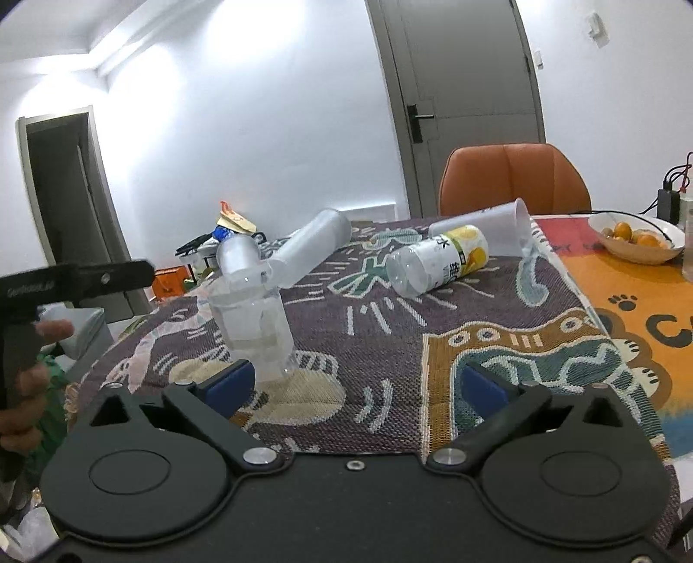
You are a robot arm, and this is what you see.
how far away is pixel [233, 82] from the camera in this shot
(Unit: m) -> 1.773 m.
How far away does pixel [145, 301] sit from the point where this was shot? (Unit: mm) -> Around 2625 mm.
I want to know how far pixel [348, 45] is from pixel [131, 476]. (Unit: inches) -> About 83.3 in.
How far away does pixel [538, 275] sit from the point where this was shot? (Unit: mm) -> Pixel [538, 275] sits about 352 mm away.
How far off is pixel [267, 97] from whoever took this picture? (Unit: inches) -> About 70.7 in.
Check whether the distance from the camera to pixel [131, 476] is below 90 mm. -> Yes
